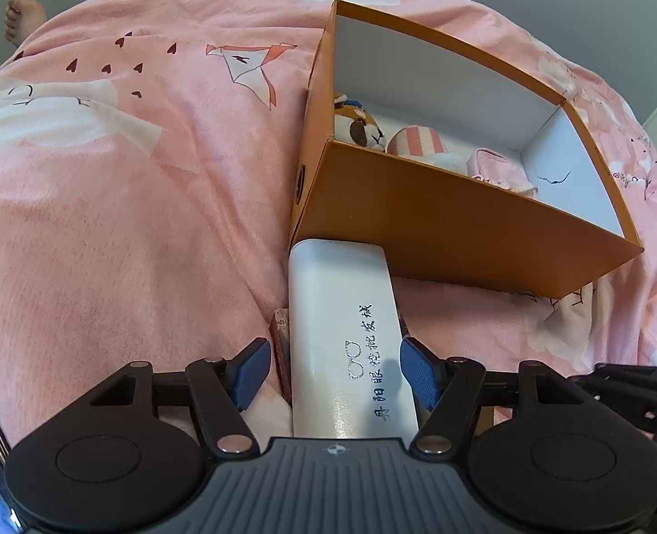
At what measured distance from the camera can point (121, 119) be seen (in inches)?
7.41

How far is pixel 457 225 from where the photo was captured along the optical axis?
193mm

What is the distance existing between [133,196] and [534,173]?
1.397 ft

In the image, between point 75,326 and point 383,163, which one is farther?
point 383,163

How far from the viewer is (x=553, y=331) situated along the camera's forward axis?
0.291 metres

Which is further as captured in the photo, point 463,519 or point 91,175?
point 91,175

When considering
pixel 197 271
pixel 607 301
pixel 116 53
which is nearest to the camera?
pixel 197 271

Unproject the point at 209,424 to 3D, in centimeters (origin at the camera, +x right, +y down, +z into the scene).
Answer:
(-2.6, 3.4, 6.5)

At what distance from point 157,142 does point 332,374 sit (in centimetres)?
19.4

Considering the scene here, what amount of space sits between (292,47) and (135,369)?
0.383m

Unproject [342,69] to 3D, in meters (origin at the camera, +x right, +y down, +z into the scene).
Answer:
(0.014, -0.205, 0.310)

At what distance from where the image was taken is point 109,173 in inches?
5.23

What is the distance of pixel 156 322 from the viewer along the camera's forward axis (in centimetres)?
12.1

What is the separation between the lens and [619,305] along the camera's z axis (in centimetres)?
26.8

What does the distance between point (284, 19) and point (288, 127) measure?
0.633 feet

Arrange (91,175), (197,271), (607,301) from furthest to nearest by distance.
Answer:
(607,301) > (197,271) > (91,175)

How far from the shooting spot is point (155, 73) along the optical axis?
0.266 metres

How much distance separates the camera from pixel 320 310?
0.602ft

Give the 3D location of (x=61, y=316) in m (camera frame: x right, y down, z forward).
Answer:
(-0.089, 0.016, 0.086)

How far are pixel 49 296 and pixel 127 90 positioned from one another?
0.701ft

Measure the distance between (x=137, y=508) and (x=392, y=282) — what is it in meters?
0.225

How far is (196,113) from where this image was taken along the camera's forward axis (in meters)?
0.255
